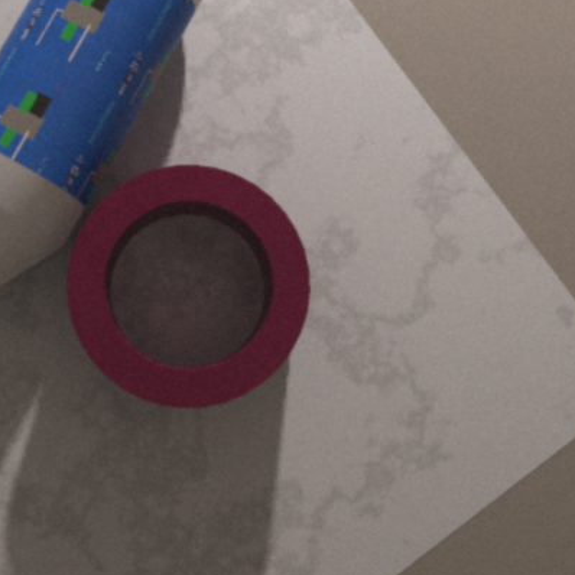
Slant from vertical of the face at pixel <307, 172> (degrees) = 90
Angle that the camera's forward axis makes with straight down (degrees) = 7
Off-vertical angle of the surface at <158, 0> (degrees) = 50
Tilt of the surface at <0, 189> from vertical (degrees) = 82
